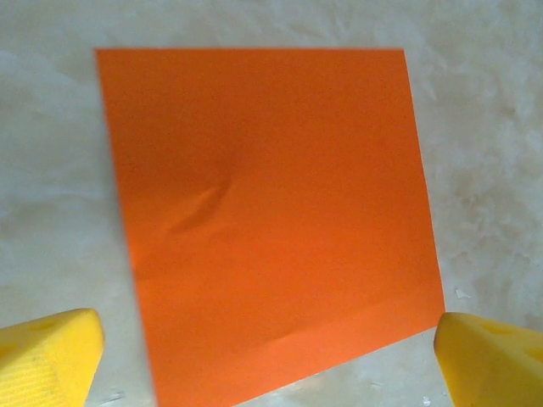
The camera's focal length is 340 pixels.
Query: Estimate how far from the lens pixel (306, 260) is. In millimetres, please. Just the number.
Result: 199
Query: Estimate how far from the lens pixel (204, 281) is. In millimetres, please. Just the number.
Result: 177
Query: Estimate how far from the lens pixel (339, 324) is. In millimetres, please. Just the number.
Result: 205
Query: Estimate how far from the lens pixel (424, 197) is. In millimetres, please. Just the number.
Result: 232
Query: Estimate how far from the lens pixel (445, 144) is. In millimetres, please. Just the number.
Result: 241
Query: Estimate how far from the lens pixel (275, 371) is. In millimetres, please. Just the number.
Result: 189
